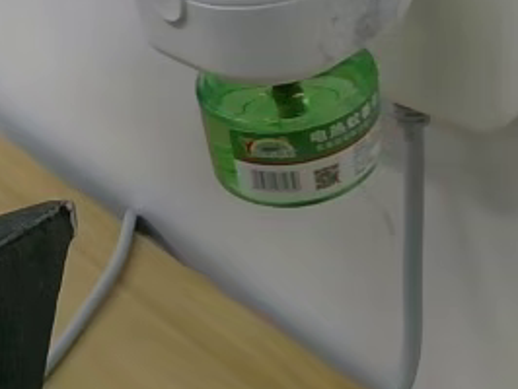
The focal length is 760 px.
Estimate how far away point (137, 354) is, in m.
0.387
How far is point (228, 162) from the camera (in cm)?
18.3
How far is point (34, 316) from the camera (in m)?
0.090
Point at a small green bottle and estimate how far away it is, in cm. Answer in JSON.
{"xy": [293, 142], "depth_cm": 17.2}
